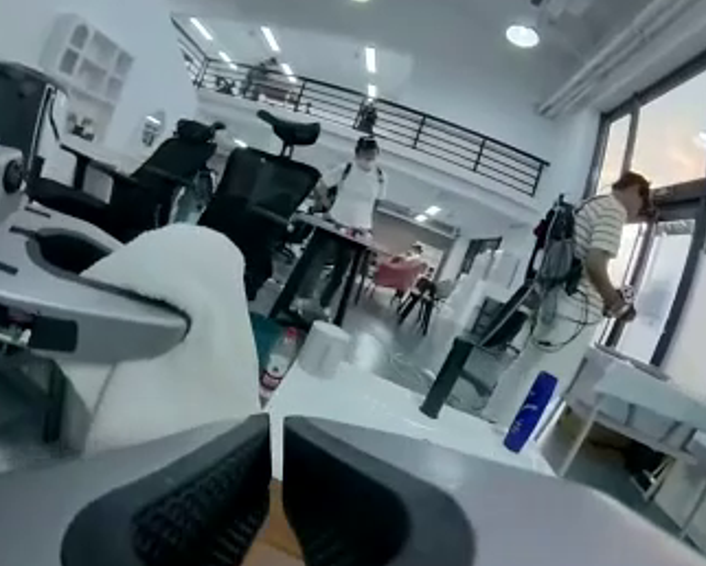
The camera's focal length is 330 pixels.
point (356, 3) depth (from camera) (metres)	4.742
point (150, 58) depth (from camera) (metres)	3.235
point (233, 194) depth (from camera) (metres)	1.585
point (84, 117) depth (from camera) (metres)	2.576
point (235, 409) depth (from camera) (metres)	0.159
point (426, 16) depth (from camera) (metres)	4.824
